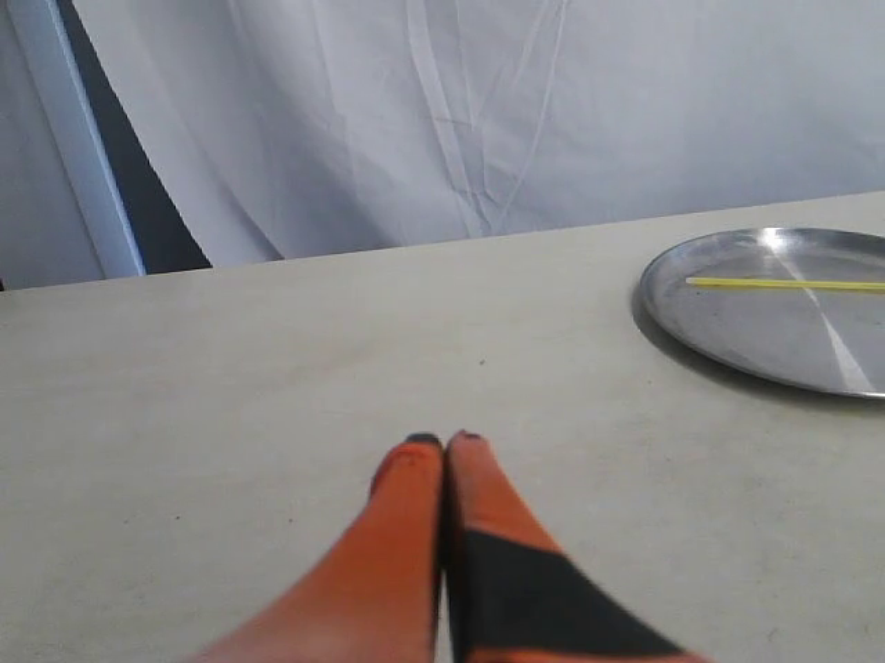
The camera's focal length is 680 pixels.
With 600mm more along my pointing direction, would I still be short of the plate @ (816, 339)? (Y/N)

N

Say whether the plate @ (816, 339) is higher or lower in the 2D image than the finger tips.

Higher

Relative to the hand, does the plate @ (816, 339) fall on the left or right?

Right

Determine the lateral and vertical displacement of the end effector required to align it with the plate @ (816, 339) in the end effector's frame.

259mm right / 120mm down

